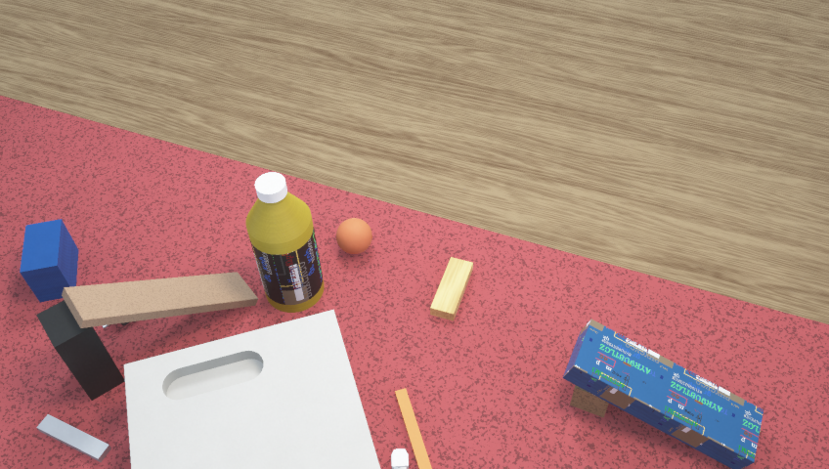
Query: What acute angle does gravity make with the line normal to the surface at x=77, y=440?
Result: 0 degrees
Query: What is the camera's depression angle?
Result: 50 degrees
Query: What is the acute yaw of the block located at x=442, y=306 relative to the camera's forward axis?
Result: 21 degrees
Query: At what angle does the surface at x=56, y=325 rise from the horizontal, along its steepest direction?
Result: 0 degrees
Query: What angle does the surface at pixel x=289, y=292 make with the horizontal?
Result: 90 degrees
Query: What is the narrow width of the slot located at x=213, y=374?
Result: 3 cm
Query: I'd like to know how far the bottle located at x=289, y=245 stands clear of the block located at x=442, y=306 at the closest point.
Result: 13 cm
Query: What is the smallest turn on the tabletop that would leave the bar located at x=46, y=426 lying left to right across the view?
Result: 25 degrees
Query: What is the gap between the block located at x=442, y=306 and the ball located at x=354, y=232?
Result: 9 cm
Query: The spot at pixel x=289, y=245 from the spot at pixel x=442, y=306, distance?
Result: 18 cm
